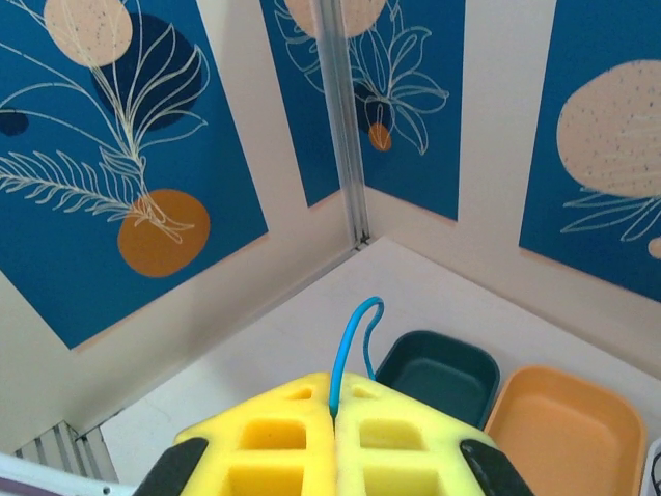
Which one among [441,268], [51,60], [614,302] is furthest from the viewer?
[441,268]

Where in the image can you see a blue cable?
(342,352)

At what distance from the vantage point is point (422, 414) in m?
0.072

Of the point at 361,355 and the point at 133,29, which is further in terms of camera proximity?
the point at 361,355

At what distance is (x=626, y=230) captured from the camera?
55.2 centimetres

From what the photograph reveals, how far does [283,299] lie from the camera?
93.8cm

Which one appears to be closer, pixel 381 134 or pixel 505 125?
pixel 505 125

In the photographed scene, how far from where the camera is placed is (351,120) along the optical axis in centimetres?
85.4

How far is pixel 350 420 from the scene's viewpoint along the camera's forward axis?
0.228ft

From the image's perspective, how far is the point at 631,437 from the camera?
51.8 centimetres

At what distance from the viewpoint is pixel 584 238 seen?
0.602 meters

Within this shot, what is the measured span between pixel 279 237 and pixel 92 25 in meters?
0.490

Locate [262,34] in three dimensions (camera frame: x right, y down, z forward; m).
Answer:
(-0.116, -0.361, 0.685)

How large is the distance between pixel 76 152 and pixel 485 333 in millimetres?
716

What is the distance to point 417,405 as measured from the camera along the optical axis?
7.5 centimetres

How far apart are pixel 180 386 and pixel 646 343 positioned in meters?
0.771

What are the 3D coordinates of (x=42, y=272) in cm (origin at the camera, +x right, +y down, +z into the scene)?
(-43.0, 3.6, 59.9)

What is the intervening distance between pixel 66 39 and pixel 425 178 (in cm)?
60.6
